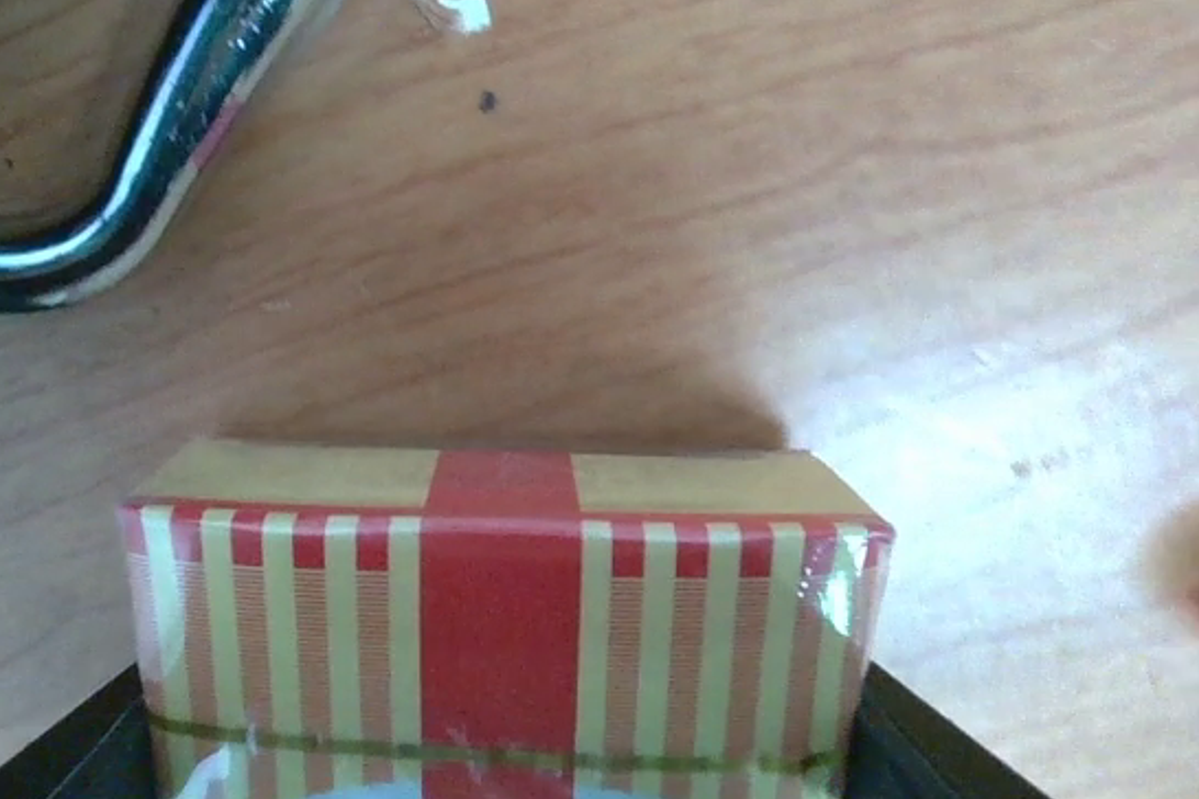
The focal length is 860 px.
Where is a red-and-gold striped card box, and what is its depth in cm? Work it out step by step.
Location: (453, 685)
Opposite edges: (143, 679), (861, 679)
Apparent span = 861 - 143 = 718 px
Actual span ≈ 6.0 cm
Depth = focal length × actual span / apparent span = 860 × 6.0 / 718 = 7.2 cm
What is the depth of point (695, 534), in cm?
6.7
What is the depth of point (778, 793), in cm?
7.1
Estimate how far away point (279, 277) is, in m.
0.087
